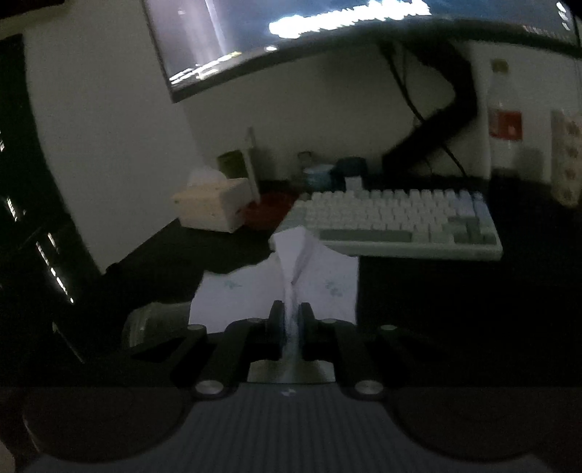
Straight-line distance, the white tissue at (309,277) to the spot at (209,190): 35.8 cm.
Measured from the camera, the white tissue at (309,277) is 15.2 cm away.
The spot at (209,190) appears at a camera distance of 45.6 cm.
